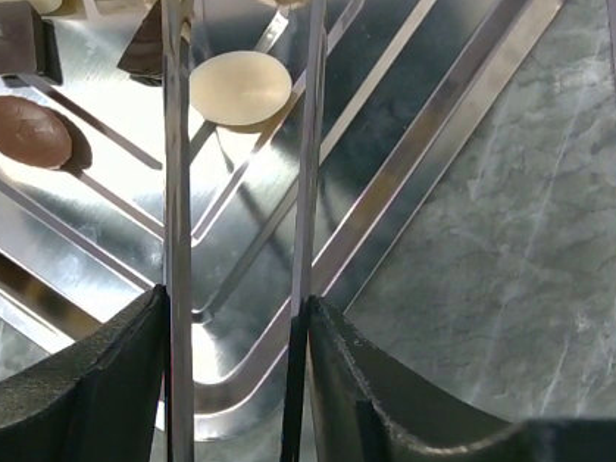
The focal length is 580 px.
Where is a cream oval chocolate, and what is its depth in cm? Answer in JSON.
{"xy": [240, 87], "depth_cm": 21.6}
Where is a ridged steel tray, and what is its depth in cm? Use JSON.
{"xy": [453, 13], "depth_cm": 23.0}
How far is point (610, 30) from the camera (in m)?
0.229
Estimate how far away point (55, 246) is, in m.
0.242
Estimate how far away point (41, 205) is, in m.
0.241
